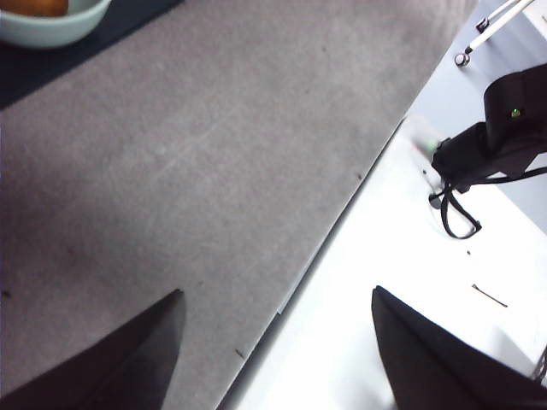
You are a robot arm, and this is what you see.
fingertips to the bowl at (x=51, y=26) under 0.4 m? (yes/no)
yes
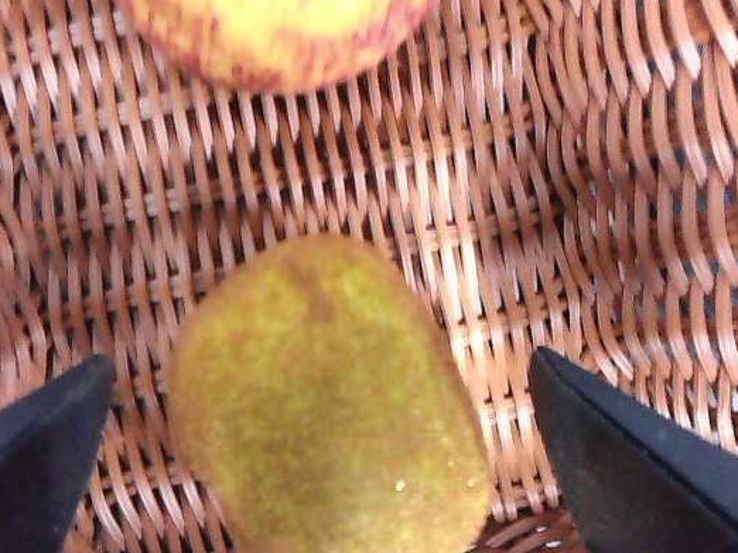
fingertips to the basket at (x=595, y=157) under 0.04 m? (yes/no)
no
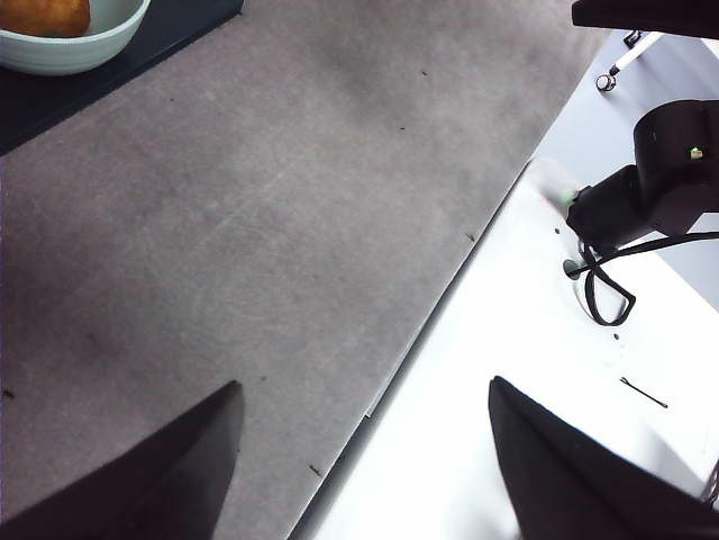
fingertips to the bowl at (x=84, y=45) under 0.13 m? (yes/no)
no
